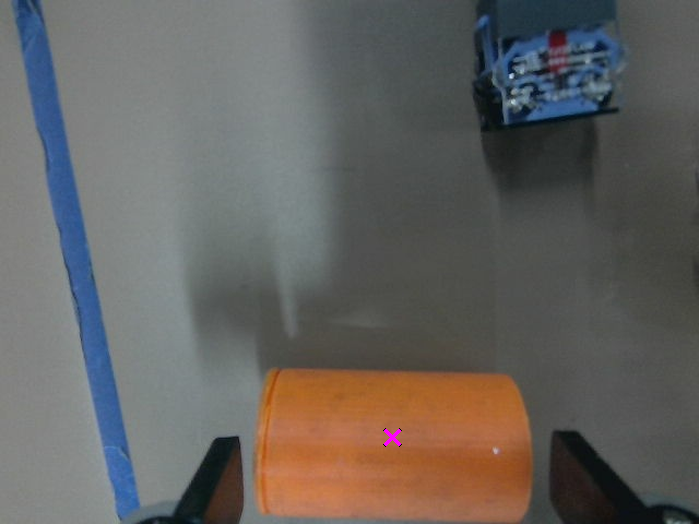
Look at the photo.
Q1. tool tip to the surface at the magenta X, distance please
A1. 1.5 centimetres

